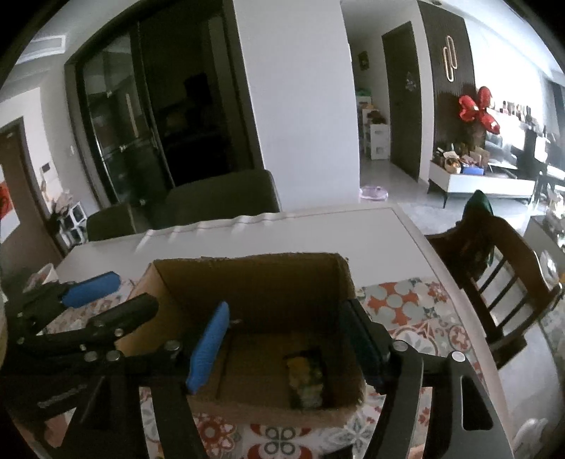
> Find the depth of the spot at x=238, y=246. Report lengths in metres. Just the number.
0.506
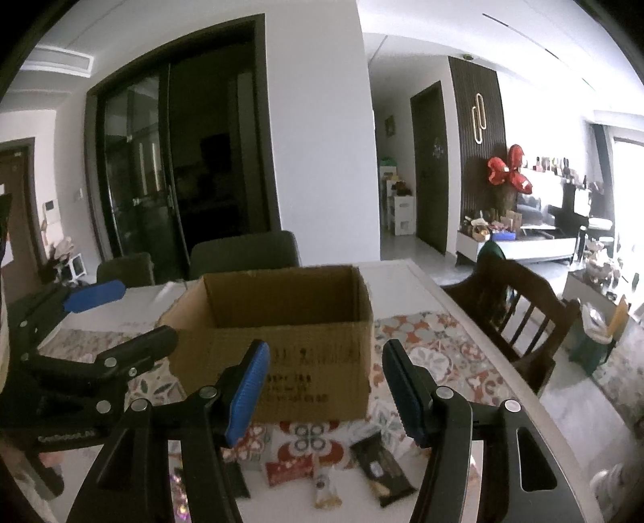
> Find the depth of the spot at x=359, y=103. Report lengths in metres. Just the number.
1.180
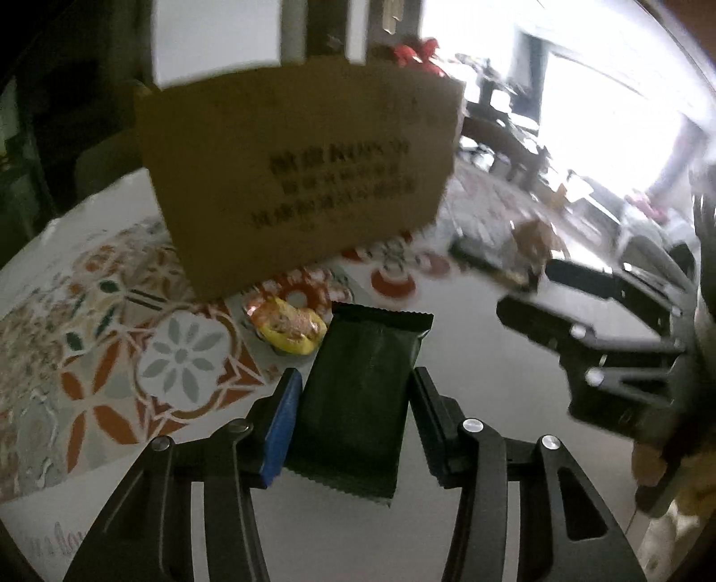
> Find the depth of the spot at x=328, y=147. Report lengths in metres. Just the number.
0.148
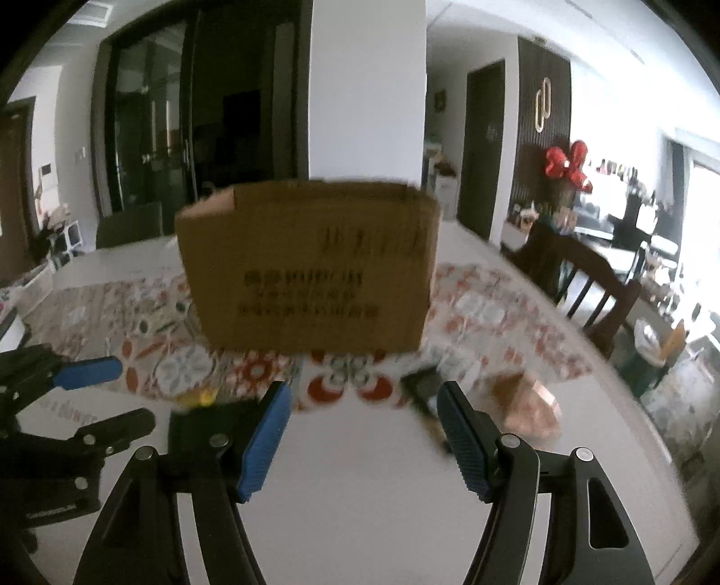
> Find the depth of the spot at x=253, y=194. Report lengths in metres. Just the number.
0.316
